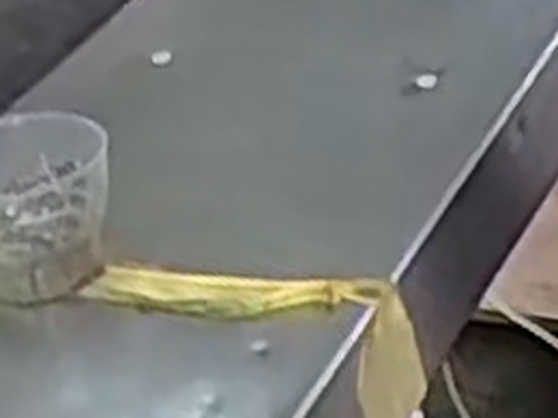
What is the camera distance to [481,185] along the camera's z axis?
2.202ft

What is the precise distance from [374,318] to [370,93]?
0.169m

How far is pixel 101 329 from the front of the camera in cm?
58.7

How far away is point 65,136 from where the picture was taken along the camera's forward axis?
0.608 m

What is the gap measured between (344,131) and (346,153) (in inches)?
0.44

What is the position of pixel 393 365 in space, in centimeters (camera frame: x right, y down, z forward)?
(4.0, 5.5, 56.8)

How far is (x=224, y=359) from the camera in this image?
0.549 m

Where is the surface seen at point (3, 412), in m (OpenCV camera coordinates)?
(-0.090, 0.067, 0.548)

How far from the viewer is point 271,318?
0.560 m

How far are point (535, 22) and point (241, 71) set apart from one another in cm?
14.1

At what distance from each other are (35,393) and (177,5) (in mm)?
289

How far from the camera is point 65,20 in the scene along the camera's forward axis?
956 millimetres

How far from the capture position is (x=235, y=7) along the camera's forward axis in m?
0.804

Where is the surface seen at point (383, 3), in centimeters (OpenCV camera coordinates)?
(5.1, -10.2, 80.7)

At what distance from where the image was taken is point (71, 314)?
59.4 cm

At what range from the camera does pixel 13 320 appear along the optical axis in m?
0.597
